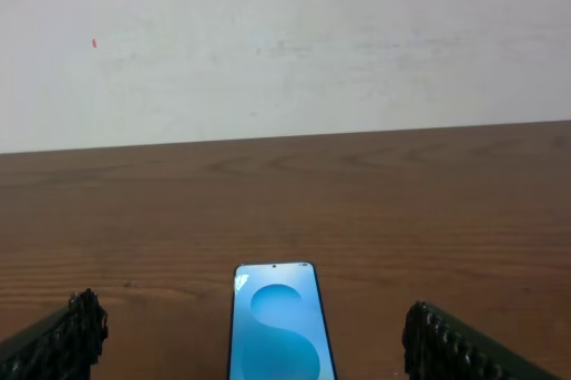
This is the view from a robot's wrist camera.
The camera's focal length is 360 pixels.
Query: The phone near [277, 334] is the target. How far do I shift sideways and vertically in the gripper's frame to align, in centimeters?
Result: right 1.9 and down 14.3
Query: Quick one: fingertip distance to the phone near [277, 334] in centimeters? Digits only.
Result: 19.2
